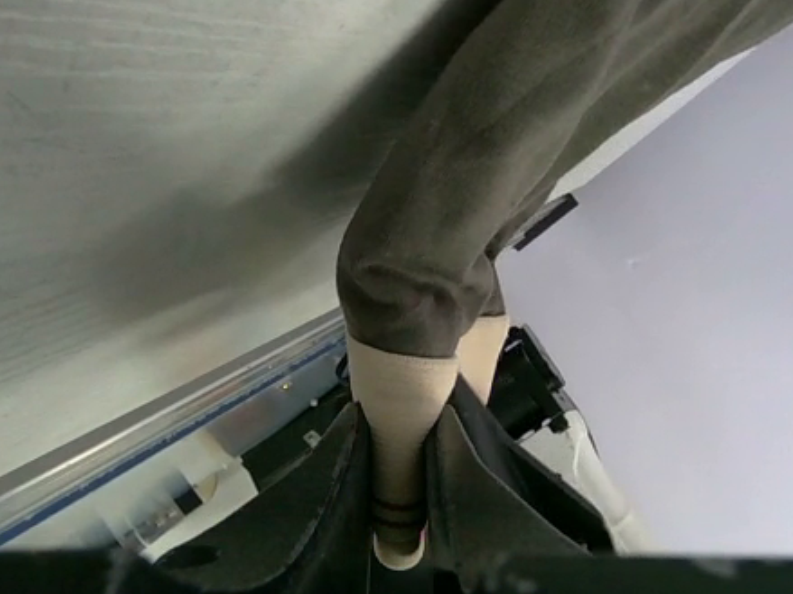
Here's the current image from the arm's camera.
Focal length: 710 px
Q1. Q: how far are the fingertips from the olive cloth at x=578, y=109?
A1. 6.9 cm.

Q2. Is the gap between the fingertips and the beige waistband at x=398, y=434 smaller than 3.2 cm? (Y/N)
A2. Y

